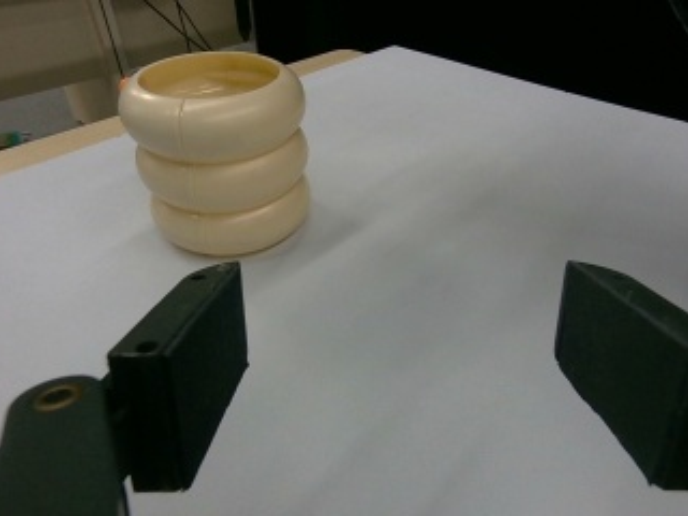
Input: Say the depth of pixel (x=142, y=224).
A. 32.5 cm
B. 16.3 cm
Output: A
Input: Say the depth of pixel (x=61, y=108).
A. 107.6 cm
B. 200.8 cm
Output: B
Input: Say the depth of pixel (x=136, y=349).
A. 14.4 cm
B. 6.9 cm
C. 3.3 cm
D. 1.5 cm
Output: B
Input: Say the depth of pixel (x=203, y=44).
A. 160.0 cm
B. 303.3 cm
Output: A
